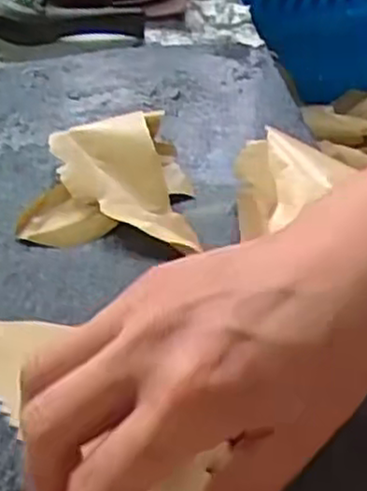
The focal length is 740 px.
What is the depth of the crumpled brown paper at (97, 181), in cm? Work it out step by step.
Edge pixels: (15, 235), (197, 235)
Real span: about 9.0 cm
Apparent span = 197 - 15 = 182 px
Depth = focal length * real span / apparent span = 740 * 9.0 / 182 = 36.6 cm
